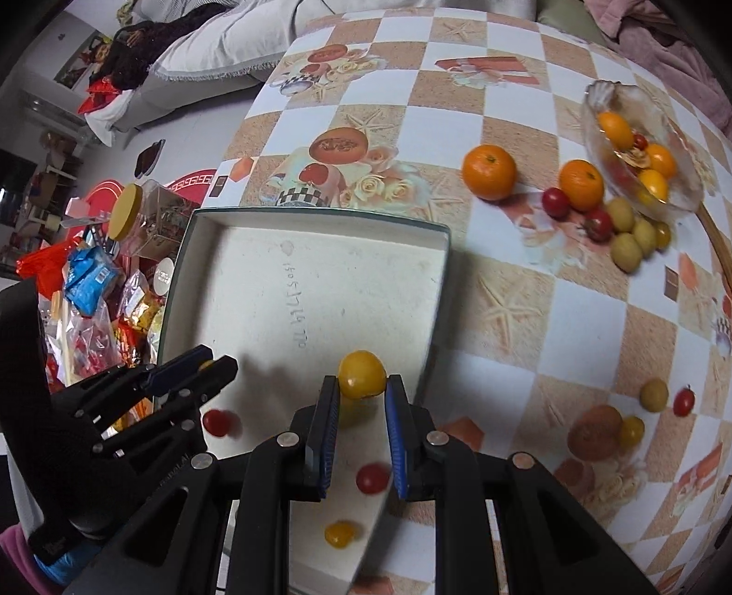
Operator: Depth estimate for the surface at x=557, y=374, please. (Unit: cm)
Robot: 14.8
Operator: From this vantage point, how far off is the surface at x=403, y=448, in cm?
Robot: 7.0
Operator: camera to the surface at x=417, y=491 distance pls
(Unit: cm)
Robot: 6.1
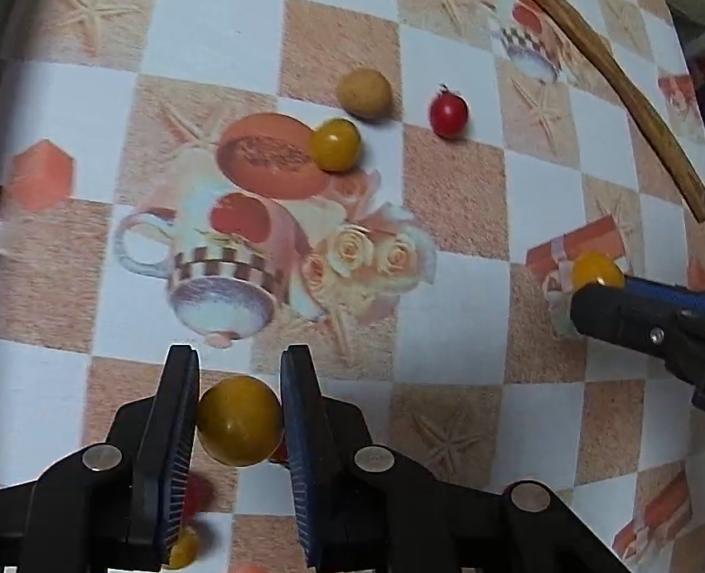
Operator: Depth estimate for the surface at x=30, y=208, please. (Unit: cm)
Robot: 18.0
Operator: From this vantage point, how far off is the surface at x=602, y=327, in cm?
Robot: 16.7
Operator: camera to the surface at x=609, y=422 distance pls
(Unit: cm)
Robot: 28.8
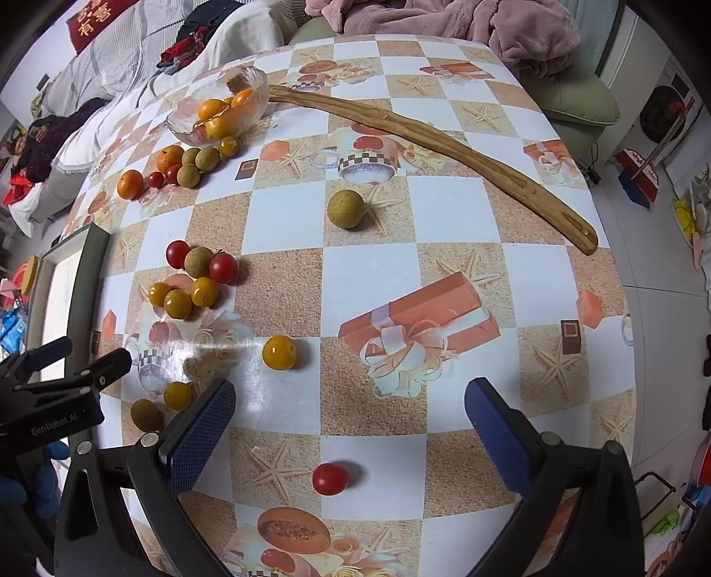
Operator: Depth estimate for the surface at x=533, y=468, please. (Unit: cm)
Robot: 5.3
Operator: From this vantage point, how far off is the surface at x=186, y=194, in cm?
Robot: 23.0
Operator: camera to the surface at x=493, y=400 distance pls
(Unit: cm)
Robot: 8.2
